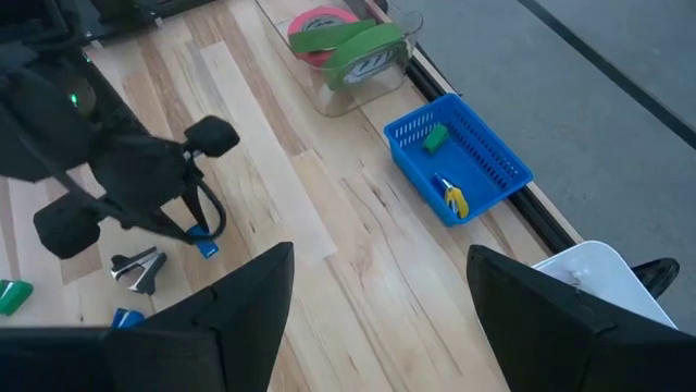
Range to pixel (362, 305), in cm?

40 cm

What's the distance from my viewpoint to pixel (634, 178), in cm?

144 cm

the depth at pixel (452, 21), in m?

1.87 m

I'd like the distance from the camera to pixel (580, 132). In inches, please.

61 in

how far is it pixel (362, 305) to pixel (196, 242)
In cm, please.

20 cm

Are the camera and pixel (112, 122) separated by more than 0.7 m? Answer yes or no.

no

